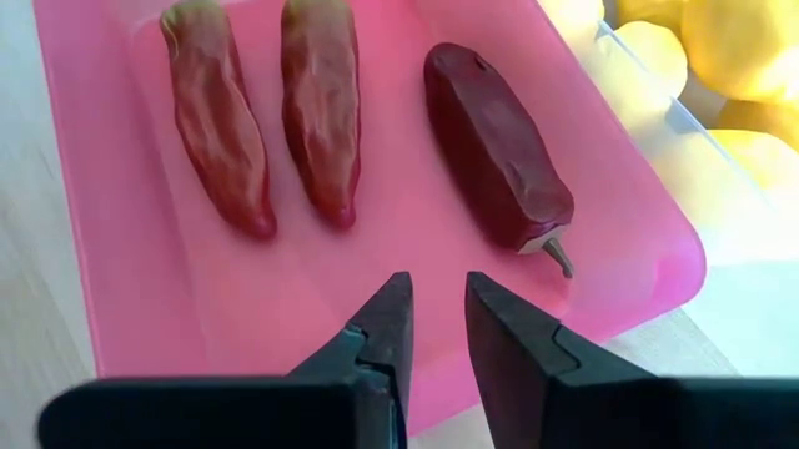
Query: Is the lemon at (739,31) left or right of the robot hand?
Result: right
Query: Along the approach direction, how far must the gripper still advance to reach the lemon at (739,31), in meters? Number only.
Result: 0.099
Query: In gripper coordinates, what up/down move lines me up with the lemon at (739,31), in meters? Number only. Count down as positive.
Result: -0.072
